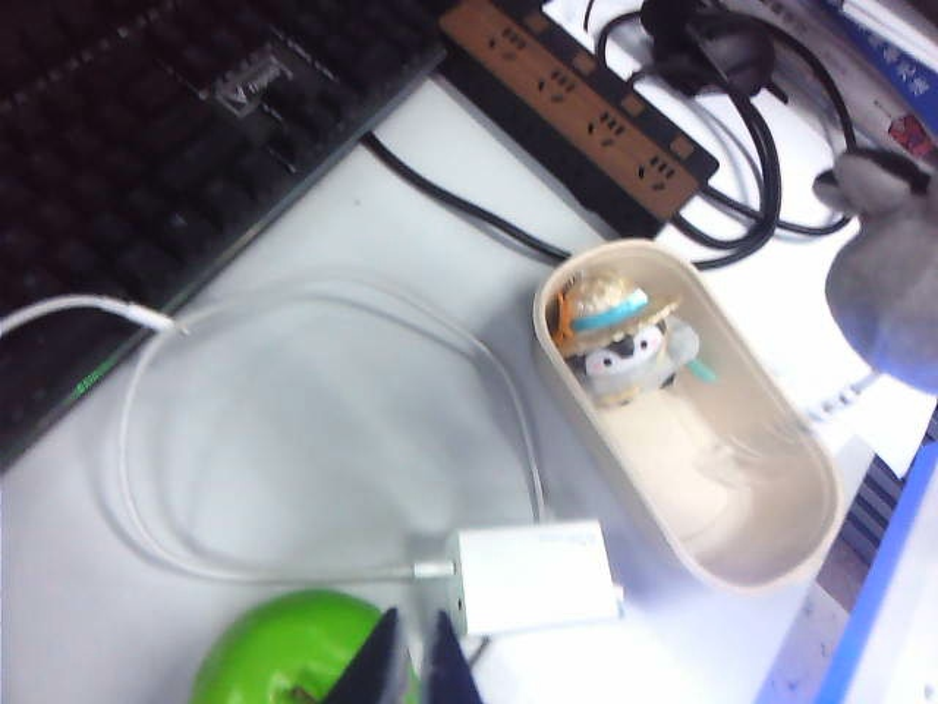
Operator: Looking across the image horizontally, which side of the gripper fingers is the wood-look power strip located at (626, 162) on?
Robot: right
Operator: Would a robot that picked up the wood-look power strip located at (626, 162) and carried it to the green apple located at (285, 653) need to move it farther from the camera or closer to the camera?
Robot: closer
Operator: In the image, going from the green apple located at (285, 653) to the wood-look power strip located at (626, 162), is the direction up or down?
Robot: up
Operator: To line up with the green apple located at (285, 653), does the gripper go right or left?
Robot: left
